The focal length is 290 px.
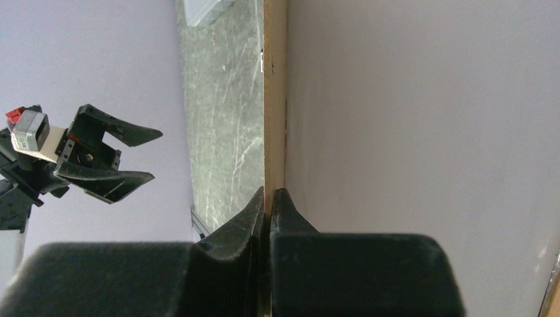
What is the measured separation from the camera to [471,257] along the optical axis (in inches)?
8.83

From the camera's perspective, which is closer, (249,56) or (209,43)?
(249,56)

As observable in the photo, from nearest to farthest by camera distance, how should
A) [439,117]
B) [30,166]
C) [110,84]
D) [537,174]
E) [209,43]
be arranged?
1. [537,174]
2. [439,117]
3. [30,166]
4. [209,43]
5. [110,84]

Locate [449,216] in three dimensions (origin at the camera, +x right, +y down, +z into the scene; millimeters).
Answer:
(135, 49, 234)

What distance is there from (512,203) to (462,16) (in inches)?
5.40

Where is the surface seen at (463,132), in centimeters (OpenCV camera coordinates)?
(13.6, -1.9, 21.6)

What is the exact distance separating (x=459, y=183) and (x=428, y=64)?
9.9 cm

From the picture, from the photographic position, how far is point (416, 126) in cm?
24.7

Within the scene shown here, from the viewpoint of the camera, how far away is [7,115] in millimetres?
384

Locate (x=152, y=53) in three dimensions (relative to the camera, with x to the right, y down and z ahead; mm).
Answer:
(-373, -291, 801)

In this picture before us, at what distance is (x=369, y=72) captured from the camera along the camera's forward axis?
0.278 metres

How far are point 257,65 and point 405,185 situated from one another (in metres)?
0.307

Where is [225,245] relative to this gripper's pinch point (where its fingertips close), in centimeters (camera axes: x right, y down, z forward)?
(-1.0, 0.4, -7.5)

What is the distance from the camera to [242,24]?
484 mm

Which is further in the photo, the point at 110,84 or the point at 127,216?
the point at 127,216

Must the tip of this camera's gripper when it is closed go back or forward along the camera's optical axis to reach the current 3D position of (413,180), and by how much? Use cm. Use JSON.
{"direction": "forward", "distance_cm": 10.8}

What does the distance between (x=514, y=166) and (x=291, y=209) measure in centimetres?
17.6

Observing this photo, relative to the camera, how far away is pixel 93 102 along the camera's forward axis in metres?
0.744

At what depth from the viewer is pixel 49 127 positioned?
0.404m

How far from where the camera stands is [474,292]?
226 mm

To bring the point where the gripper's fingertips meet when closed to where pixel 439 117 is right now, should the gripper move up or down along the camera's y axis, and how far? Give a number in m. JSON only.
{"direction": "up", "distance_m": 0.050}

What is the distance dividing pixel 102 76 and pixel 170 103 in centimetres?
18.2

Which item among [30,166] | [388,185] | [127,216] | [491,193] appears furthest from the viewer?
[127,216]

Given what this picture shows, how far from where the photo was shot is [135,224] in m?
0.864

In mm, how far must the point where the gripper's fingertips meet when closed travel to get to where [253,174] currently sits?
387

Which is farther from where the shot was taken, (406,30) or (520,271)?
(406,30)
